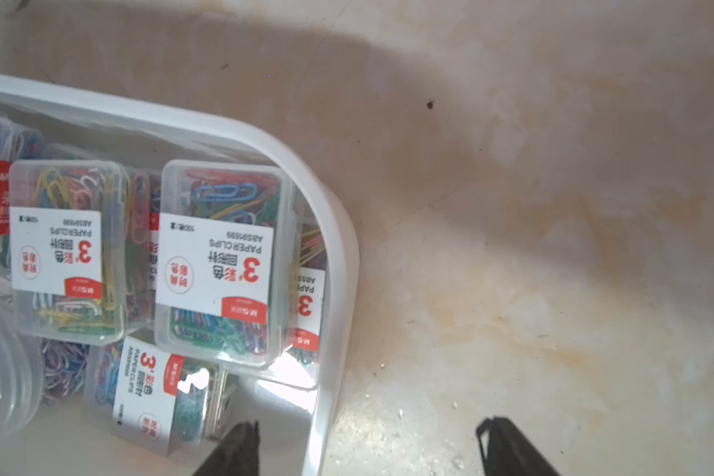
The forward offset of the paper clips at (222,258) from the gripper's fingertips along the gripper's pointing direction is 2.2 in.
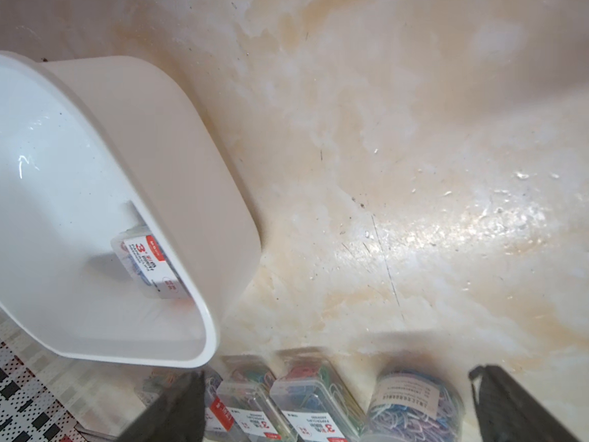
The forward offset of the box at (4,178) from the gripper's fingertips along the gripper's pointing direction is 7.1 in.
